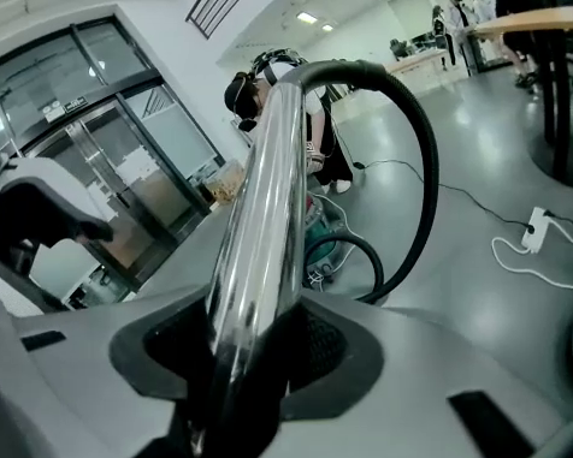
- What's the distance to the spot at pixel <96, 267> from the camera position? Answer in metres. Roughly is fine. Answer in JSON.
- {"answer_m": 1.6}
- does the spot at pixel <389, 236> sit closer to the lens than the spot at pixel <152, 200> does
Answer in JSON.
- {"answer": true}
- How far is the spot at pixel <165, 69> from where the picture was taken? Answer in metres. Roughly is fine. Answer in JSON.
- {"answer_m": 1.9}
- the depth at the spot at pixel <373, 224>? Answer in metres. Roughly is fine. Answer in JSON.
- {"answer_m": 1.1}
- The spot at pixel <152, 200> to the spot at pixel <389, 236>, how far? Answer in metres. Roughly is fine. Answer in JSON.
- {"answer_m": 2.8}
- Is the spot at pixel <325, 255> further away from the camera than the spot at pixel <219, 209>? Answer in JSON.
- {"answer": false}
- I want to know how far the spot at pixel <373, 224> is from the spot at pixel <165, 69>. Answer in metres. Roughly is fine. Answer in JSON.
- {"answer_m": 3.8}
